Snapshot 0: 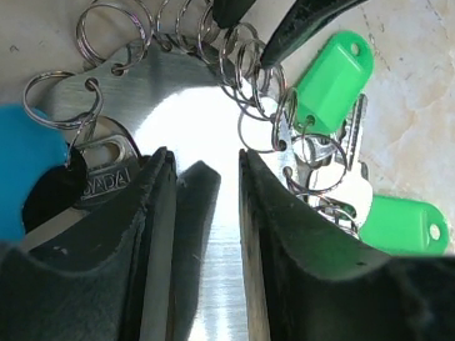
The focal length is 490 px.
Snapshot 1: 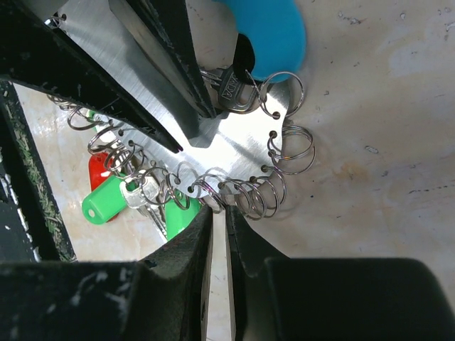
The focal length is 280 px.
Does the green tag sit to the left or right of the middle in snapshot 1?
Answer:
left
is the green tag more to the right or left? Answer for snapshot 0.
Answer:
right
